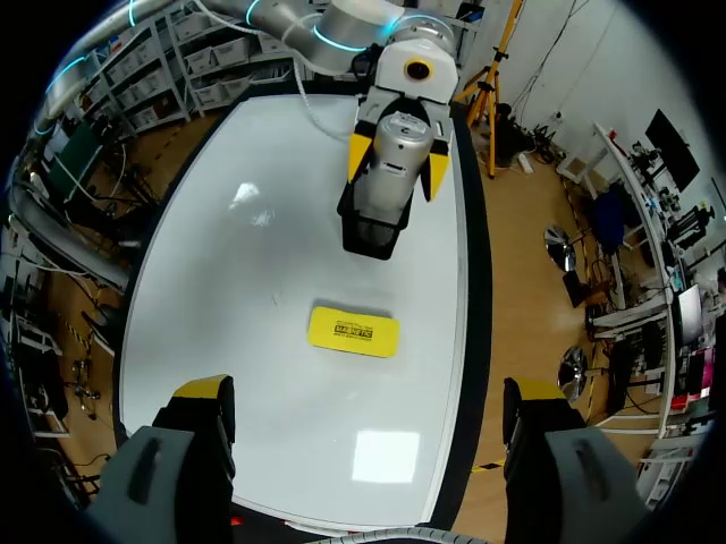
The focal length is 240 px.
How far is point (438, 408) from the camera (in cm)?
28.2
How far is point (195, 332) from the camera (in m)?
0.287
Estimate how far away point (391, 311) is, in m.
0.322
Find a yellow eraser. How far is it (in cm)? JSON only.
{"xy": [336, 329], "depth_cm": 28.3}
